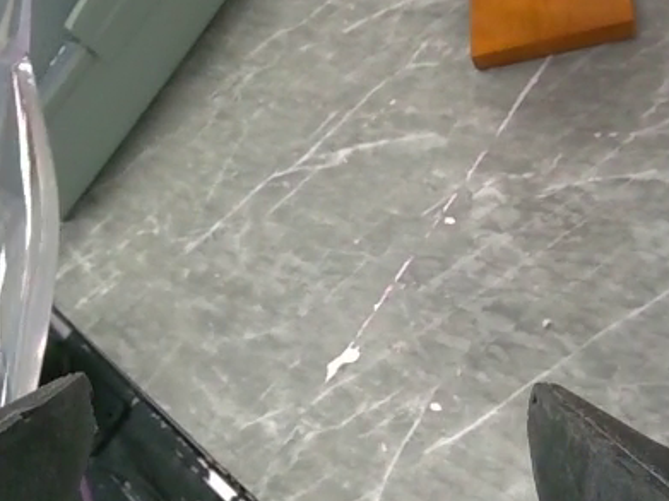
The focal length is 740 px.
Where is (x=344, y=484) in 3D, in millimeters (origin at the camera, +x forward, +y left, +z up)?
(519, -7, -167)

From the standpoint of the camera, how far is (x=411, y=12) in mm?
665

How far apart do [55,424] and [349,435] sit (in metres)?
0.421

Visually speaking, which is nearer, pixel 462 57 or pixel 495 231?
pixel 495 231

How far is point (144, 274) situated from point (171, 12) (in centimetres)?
25.3

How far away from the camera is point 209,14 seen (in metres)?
0.765

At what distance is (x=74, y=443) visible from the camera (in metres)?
0.137

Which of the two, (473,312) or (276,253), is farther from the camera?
(276,253)

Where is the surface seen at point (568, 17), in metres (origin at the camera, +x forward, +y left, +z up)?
(0.566, -0.175, 0.173)

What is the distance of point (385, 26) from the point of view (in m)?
0.671

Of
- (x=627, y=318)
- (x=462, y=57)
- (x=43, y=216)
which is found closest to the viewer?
(x=43, y=216)

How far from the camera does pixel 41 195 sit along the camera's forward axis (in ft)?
0.837

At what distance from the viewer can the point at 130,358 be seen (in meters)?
0.652

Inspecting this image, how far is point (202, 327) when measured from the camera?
630mm

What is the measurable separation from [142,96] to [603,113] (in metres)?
0.439

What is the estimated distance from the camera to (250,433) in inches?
22.40

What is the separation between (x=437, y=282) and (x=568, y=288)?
9.5 cm

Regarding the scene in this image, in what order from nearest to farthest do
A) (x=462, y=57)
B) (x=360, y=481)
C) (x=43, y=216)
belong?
(x=43, y=216) → (x=360, y=481) → (x=462, y=57)

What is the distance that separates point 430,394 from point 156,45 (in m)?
0.436

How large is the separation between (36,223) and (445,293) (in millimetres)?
345

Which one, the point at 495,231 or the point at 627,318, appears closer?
the point at 627,318

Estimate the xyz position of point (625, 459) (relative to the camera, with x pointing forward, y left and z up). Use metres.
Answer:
(0.098, -0.039, -0.028)

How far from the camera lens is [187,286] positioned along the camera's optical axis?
2.151 ft
